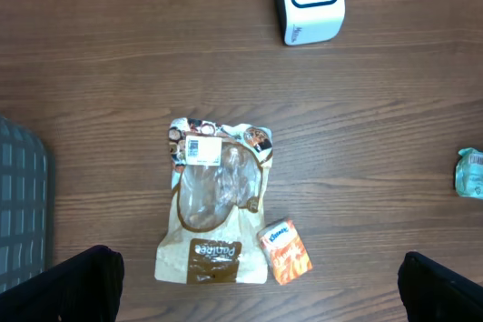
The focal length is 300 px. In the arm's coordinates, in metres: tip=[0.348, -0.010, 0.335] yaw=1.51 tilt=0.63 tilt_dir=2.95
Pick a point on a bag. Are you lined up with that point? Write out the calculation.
Bag: pixel (209, 253)
Where the gripper would land, going straight down: (238, 221)
Error right in the picture ≈ -0.038 m
Error up in the picture ≈ -0.042 m
Picture right, in the arm's axes = (cos(yaw), sin(yaw)) = (cos(1.51), sin(1.51)) = (0.061, 0.998)
Picture up, in the arm's axes = (-sin(yaw), cos(yaw)) = (-0.998, 0.061)
Move = error right × picture right + error up × picture up = -0.038 × (0.061, 0.998) + (-0.042) × (-0.998, 0.061) = (0.040, -0.040) m
Target = tip + move = (0.348, -0.010) + (0.040, -0.040) = (0.388, -0.050) m
Length of the move = √(0.040² + (-0.040)²) = 0.057 m
Lined up (within 0.02 m)? 0.057 ≥ 0.02, so no
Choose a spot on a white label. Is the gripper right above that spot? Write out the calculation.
White label: pixel (202, 145)
Where the gripper would land, going straight down: (238, 221)
Error right in the picture ≈ -0.052 m
Error up in the picture ≈ 0.102 m
Picture right, in the arm's axes = (cos(yaw), sin(yaw)) = (cos(1.51), sin(1.51)) = (0.061, 0.998)
Picture up, in the arm's axes = (-sin(yaw), cos(yaw)) = (-0.998, 0.061)
Move = error right × picture right + error up × picture up = -0.052 × (0.061, 0.998) + 0.102 × (-0.998, 0.061) = (-0.105, -0.046) m
Target = tip + move = (0.348, -0.010) + (-0.105, -0.046) = (0.243, -0.056) m
Length of the move = √((-0.105)² + (-0.046)²) = 0.115 m
Lined up (within 0.02 m)? 0.115 ≥ 0.02, so no
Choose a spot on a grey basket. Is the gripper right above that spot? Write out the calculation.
Grey basket: pixel (9, 159)
Where the gripper would land, going straight down: (238, 221)
Error right in the picture ≈ -0.250 m
Error up in the picture ≈ 0.065 m
Picture right, in the arm's axes = (cos(yaw), sin(yaw)) = (cos(1.51), sin(1.51)) = (0.061, 0.998)
Picture up, in the arm's axes = (-sin(yaw), cos(yaw)) = (-0.998, 0.061)
Move = error right × picture right + error up × picture up = -0.250 × (0.061, 0.998) + 0.065 × (-0.998, 0.061) = (-0.080, -0.246) m
Target = tip + move = (0.348, -0.010) + (-0.080, -0.246) = (0.268, -0.256) m
Length of the move = √((-0.080)² + (-0.246)²) = 0.259 m
Lined up (within 0.02 m)? 0.259 ≥ 0.02, so no
